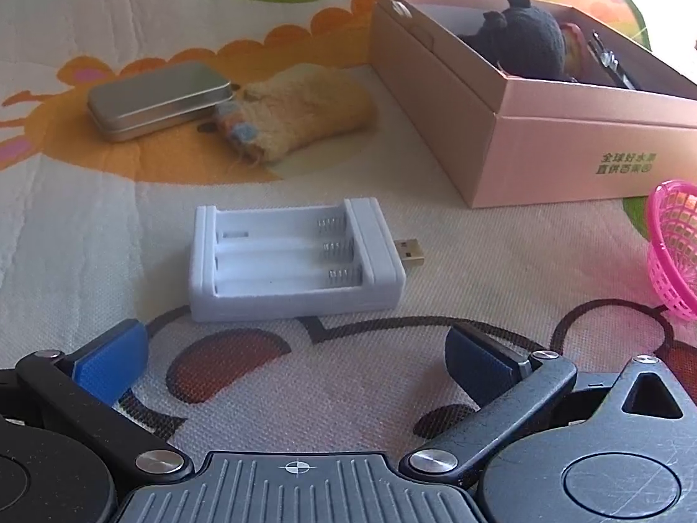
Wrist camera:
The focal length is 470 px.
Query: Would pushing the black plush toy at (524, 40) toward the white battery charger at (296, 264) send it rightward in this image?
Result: no
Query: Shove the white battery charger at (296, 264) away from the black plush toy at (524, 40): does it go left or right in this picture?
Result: left
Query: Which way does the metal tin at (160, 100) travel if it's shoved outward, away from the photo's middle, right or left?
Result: left
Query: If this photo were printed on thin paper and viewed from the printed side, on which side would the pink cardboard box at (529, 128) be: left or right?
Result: right
